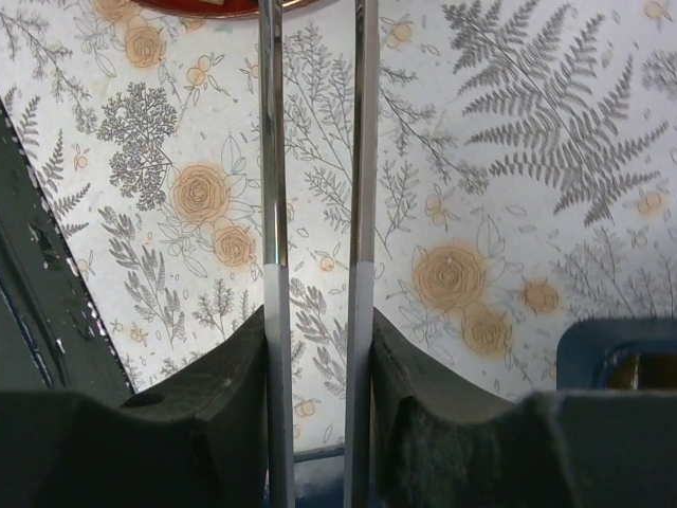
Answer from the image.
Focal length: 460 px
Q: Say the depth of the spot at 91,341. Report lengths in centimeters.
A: 32.3 cm.
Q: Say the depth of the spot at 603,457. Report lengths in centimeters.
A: 3.2 cm.
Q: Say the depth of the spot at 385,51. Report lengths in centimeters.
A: 28.2 cm.
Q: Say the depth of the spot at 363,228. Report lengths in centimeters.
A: 11.2 cm.
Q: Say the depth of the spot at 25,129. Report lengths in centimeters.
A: 31.7 cm.
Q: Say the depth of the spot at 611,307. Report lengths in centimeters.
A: 27.8 cm.
